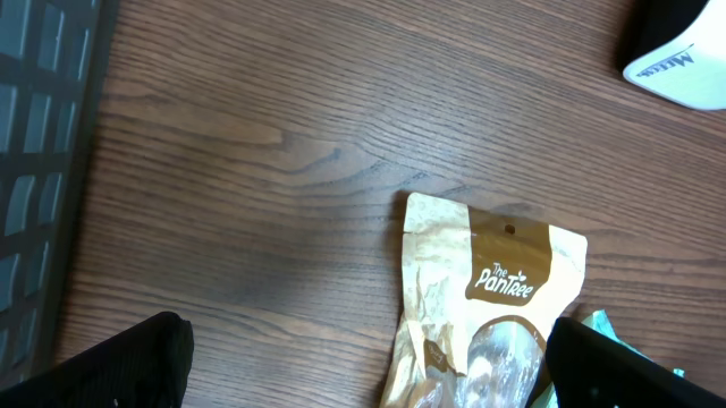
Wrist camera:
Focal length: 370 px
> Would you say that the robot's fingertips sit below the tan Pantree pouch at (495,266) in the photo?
Yes
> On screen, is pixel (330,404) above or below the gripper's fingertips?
Below
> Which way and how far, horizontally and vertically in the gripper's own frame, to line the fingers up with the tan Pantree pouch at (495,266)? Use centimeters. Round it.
Right: 8 cm, down: 7 cm
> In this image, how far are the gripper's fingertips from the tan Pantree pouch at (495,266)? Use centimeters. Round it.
Roughly 16 cm
